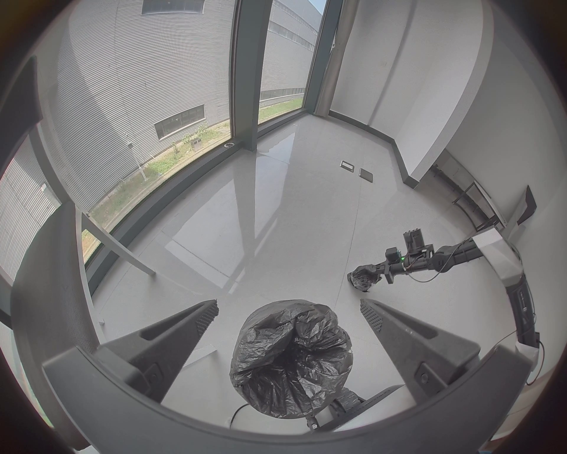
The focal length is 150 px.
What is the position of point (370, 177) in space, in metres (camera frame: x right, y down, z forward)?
(0.706, -0.407, 1.098)

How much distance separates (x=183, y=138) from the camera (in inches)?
25.09

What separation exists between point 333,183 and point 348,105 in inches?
71.62

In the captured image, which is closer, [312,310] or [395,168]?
[312,310]

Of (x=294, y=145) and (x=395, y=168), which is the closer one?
(x=294, y=145)

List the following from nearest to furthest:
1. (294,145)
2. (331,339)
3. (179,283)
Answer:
(331,339) → (179,283) → (294,145)

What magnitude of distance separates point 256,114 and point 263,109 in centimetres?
38.7

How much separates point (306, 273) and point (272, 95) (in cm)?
144.4

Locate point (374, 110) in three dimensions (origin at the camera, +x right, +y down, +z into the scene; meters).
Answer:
(1.321, -1.689, 1.665)

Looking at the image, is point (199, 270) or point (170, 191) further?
point (170, 191)

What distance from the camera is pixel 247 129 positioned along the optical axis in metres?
0.886

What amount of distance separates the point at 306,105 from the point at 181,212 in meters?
2.141

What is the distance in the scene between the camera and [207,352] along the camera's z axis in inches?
12.24

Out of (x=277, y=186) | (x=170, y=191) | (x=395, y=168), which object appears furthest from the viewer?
(x=395, y=168)

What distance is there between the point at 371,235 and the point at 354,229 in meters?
0.106

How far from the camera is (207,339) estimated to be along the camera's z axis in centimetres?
39.8

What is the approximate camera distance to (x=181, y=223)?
0.608 meters

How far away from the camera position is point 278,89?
3.657 feet

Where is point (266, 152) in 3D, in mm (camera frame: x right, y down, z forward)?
(-118, -536, 1025)

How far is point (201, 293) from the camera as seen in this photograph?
0.477 m

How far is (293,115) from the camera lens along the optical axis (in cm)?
149.3

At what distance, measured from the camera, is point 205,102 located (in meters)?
0.628

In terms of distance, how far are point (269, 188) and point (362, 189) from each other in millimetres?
646
